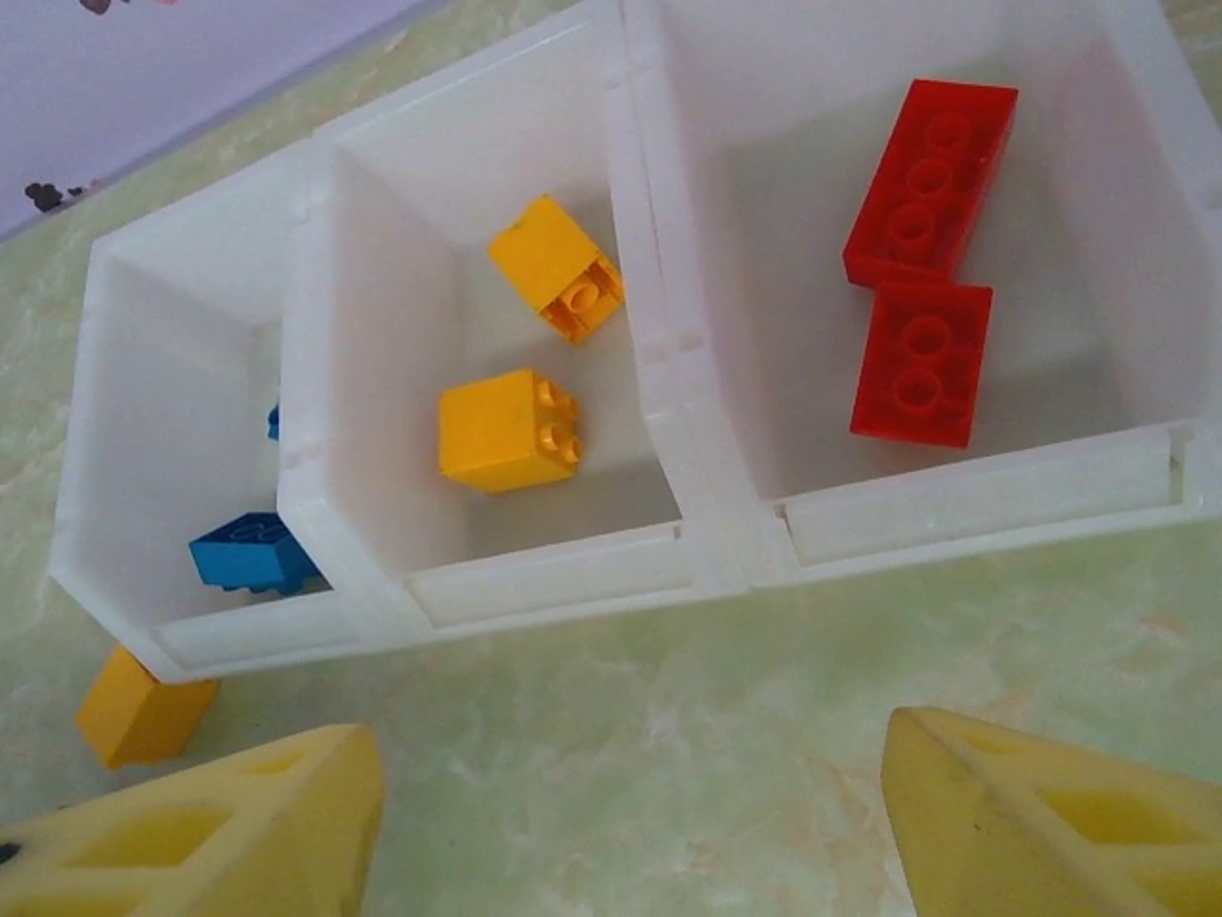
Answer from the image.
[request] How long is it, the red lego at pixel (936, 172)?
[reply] close to 65 mm
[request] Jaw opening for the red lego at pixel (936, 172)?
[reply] 34 mm wide.
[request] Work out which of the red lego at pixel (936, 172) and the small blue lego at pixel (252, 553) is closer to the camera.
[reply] The red lego, I think.
